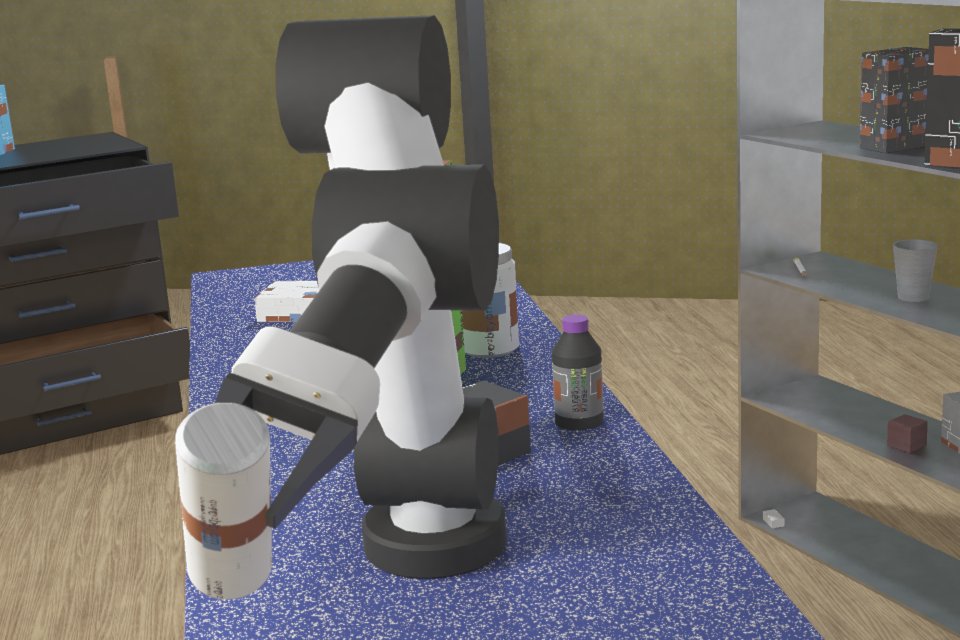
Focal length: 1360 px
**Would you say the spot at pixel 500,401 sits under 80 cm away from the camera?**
nope

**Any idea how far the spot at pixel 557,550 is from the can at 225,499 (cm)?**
58

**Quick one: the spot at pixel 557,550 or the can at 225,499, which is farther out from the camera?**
spot at pixel 557,550

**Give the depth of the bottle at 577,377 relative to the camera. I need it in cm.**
157

